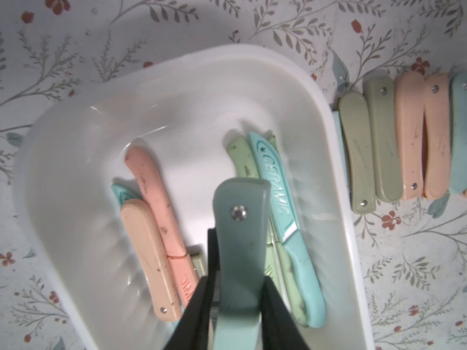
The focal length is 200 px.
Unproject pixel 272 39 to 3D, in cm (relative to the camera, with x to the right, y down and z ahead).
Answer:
(2.9, -9.6, 14.8)

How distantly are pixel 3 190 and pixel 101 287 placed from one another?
0.114m

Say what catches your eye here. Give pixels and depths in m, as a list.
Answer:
- teal fruit knife [237, 239]: 0.077 m

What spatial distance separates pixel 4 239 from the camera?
0.159m

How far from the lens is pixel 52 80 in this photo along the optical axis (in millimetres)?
143

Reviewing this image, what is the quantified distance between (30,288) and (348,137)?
292 millimetres

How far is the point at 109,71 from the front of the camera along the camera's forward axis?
14.4cm

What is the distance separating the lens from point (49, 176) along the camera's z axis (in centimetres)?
10.3

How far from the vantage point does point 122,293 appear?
0.142 metres

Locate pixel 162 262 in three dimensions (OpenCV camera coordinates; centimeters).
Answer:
(-5.5, 6.5, 15.4)

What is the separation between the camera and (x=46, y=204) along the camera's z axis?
10.2cm

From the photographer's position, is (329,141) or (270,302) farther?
(329,141)

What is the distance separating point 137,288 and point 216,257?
11.1 centimetres

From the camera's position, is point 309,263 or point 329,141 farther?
point 309,263

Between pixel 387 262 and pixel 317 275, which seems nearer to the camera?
pixel 317 275

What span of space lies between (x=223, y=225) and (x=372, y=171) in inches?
5.89

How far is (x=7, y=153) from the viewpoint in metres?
0.150

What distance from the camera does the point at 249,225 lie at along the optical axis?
0.247 ft
